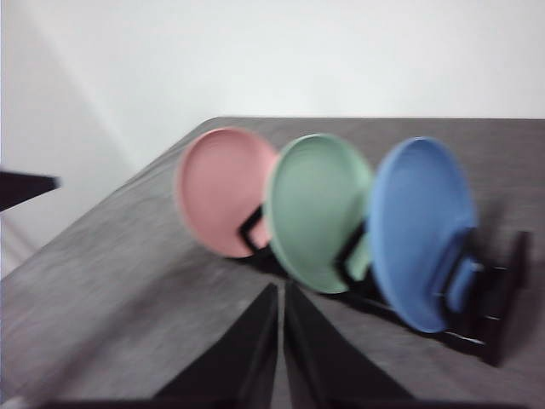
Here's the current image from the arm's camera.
The side offset from the fingertips to the green plate at [318, 185] works out to 5.1 cm to the right.
For the fingertips to be even with the blue plate at [421, 209], the arm must advance 29.4 cm.
Projected onto the approach axis, the distance from the fingertips to the green plate at [318, 185] comes to 36.3 cm.
Horizontally, the blue plate at [421, 209] is offset from the gripper to the right.
